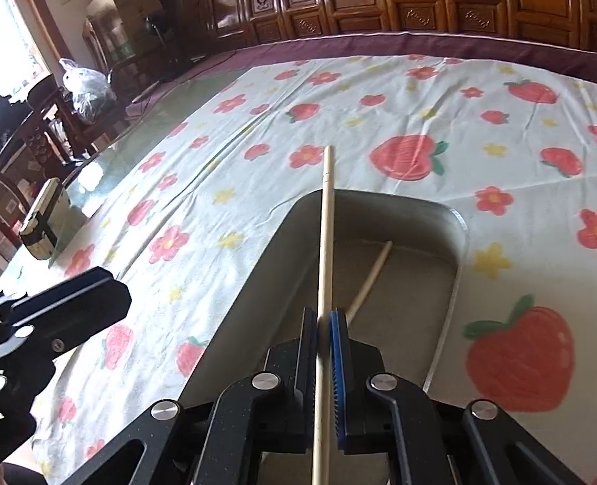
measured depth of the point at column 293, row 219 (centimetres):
23.0
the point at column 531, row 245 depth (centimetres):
20.4
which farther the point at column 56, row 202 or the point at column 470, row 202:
point at column 56, row 202
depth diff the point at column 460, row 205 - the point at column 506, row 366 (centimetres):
9.2
